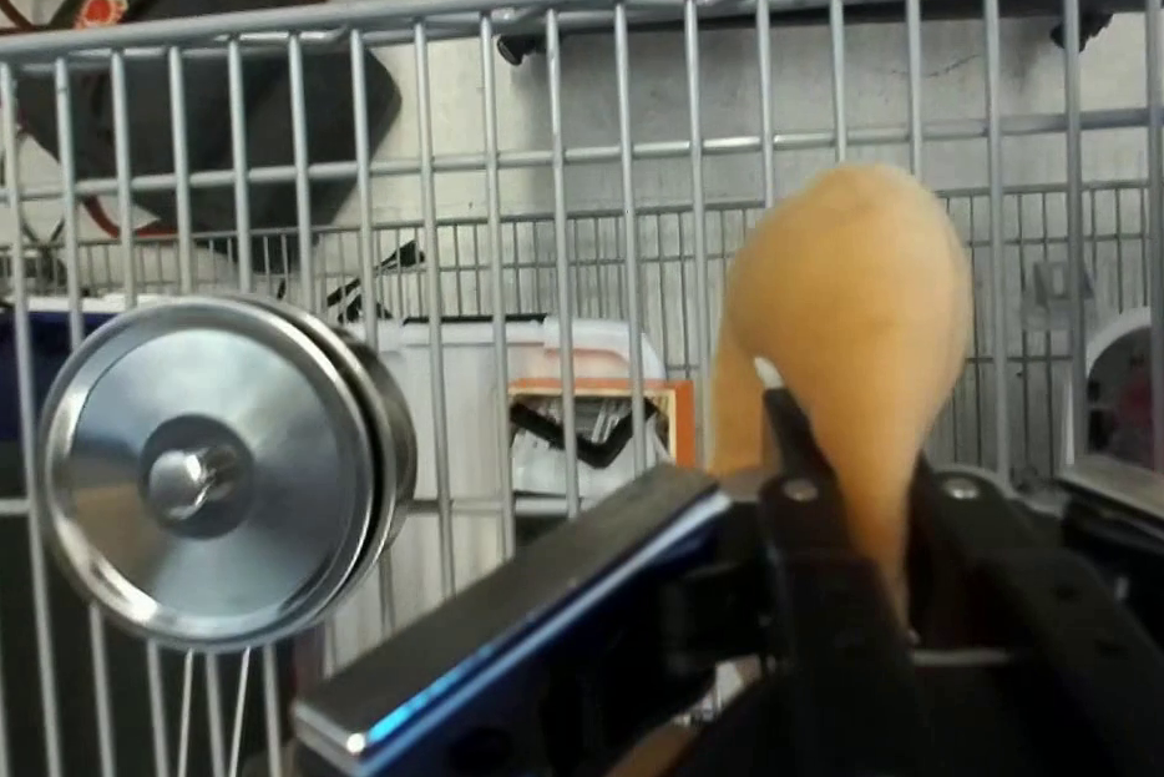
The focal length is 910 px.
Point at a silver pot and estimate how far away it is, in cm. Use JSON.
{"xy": [223, 430], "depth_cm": 24.7}
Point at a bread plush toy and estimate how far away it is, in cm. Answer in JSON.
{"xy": [850, 284], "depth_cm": 14.5}
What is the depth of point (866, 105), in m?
0.927
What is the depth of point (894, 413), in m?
0.139
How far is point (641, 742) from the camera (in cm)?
11.2
